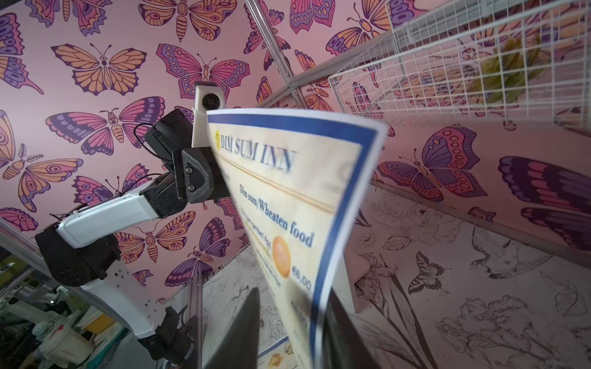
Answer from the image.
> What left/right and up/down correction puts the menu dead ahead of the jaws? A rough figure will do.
right 0 centimetres and up 6 centimetres
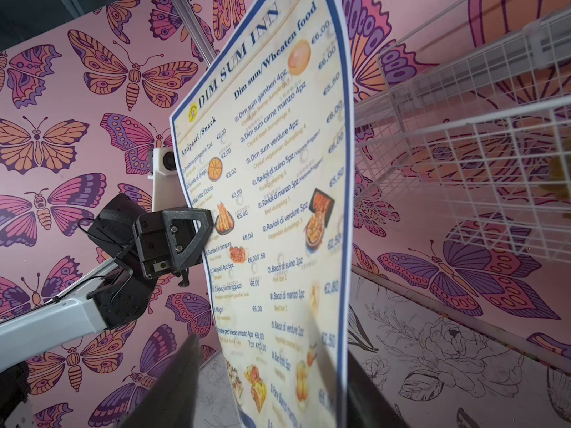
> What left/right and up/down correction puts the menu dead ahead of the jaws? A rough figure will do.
right 0 centimetres and up 7 centimetres
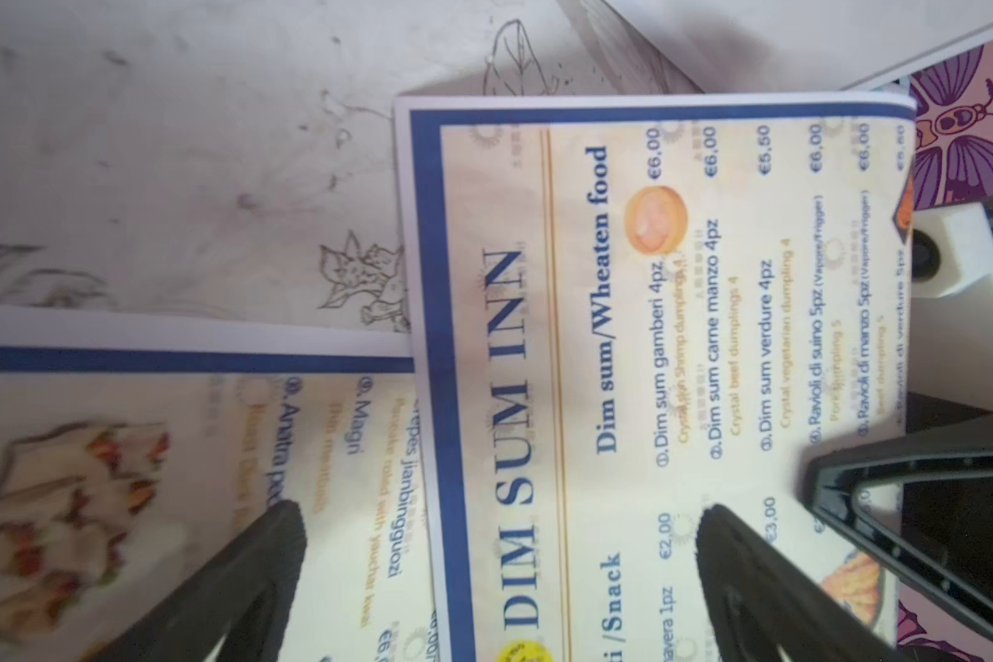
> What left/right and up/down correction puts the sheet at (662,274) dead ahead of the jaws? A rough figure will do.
right 5 centimetres and up 4 centimetres
